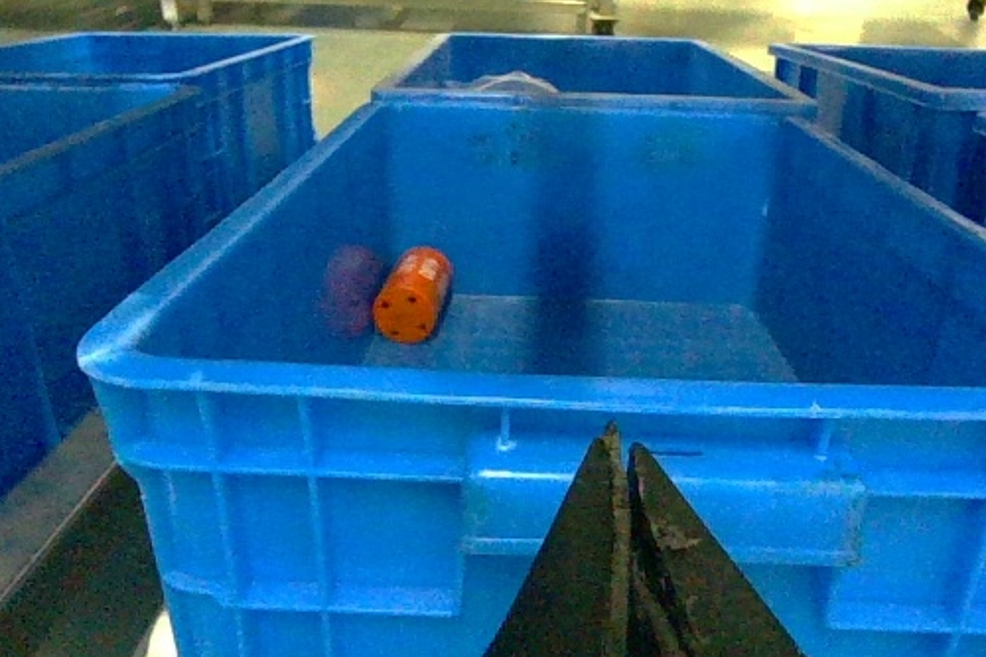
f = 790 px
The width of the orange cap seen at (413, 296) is 1.7 in.
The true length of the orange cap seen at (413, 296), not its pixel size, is 2.9 in.
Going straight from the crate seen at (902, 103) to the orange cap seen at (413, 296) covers 18.1 in.
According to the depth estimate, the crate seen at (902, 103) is 26.9 in from the camera.
